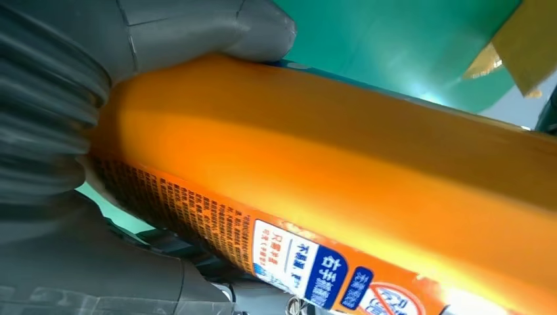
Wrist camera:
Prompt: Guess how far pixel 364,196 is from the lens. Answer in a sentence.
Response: From the lens, pixel 364,196 is about 6.6 cm away.

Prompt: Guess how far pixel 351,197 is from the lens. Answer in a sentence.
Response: From the lens, pixel 351,197 is about 6.7 cm away.

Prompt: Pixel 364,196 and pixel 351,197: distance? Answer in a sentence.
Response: Taking depth into account, pixel 364,196 and pixel 351,197 are 0.3 cm apart.

